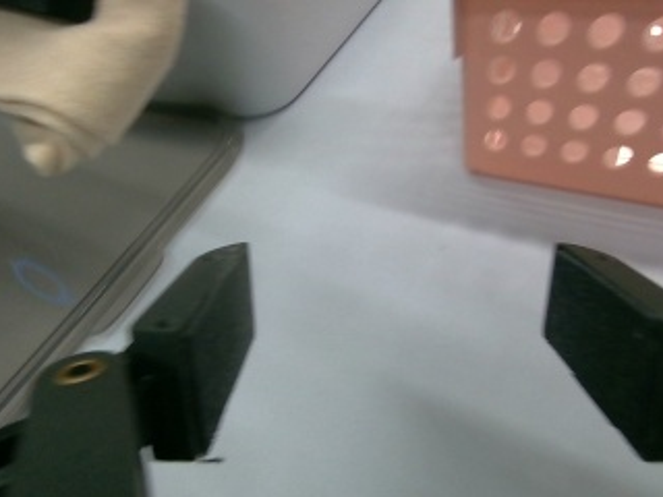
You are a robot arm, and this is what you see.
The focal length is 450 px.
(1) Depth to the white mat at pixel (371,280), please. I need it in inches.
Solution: 6.8 in
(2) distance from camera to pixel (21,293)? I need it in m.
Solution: 0.200 m
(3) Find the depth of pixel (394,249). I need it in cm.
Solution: 18.2 cm
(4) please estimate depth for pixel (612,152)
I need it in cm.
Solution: 16.0 cm
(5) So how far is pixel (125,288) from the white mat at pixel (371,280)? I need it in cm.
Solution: 10.1 cm
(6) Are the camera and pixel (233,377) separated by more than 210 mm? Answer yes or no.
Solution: No
